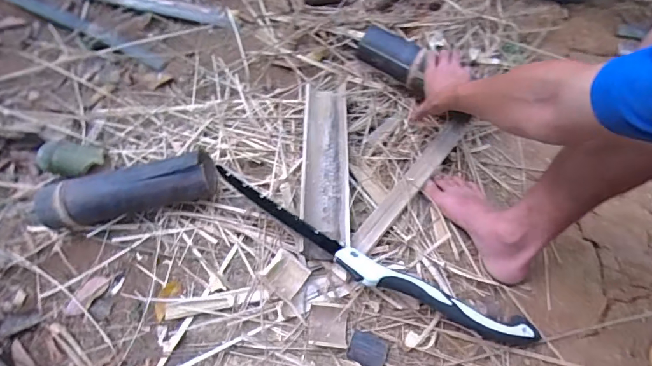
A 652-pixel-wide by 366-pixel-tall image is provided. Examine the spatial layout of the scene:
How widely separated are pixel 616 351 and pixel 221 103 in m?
0.864

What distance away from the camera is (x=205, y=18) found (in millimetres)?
1091

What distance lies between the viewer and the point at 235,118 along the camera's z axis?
2.829 ft

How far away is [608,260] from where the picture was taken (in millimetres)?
679

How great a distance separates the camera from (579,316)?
2.100 ft

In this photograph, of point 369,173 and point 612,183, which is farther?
point 369,173

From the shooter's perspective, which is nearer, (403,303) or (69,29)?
(403,303)

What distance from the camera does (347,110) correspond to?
0.857m

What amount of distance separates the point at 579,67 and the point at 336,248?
42.3cm

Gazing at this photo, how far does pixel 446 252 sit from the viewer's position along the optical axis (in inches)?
28.06

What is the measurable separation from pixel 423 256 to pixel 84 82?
0.906 m

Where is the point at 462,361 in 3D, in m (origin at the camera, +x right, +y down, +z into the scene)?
(0.215, 0.281, 0.616)

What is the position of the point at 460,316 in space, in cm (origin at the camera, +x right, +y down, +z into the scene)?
(21.0, 20.9, 61.3)

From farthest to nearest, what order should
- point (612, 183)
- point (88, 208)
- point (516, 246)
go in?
point (88, 208)
point (516, 246)
point (612, 183)

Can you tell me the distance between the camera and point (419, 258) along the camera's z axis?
0.693 m

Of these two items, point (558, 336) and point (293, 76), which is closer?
point (558, 336)

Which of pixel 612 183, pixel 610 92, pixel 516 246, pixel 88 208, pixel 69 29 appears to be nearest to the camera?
pixel 610 92

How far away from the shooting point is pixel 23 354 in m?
0.660

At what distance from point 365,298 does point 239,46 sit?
2.326 ft

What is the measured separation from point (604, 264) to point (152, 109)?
965 mm

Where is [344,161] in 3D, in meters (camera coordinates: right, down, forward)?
(0.036, -0.042, 0.767)

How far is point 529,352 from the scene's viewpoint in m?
0.618

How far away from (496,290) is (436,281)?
0.328ft
